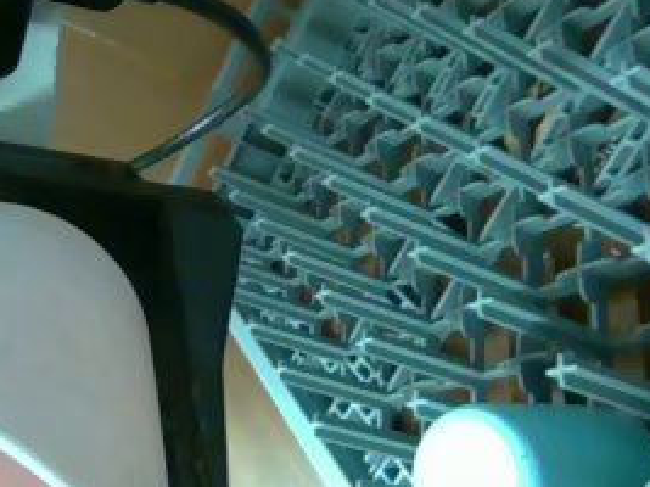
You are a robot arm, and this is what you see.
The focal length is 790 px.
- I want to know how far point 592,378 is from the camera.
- About 319 mm
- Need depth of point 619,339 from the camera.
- About 393 mm
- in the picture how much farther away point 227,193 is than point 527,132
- About 198 mm
